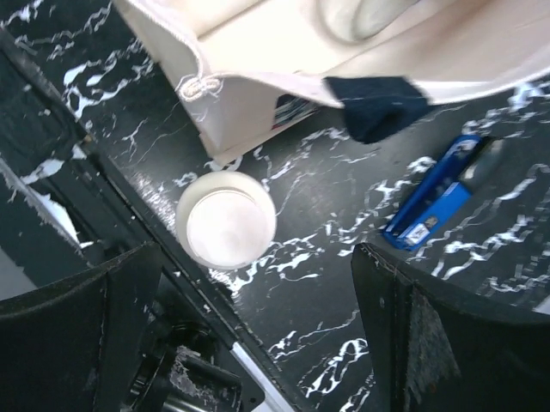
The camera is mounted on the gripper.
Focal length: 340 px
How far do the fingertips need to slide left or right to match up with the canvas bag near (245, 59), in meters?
Left: 0.018 m.
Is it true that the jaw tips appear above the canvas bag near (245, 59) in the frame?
No.
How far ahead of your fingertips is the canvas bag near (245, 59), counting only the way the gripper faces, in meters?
0.244 m.
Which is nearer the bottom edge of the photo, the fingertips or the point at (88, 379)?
The point at (88, 379).
